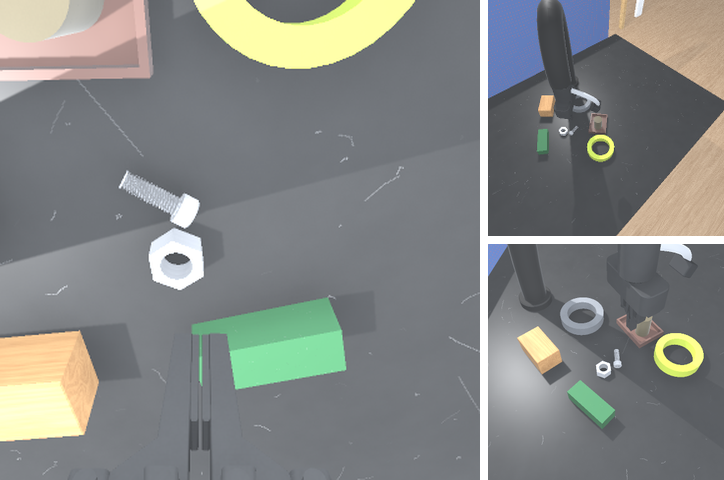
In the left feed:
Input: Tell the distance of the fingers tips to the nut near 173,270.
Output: 5.8 inches.
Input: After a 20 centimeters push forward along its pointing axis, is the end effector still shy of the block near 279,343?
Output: Nope.
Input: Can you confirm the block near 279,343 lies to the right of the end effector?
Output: Yep.
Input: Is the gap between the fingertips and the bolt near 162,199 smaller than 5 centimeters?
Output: Nope.
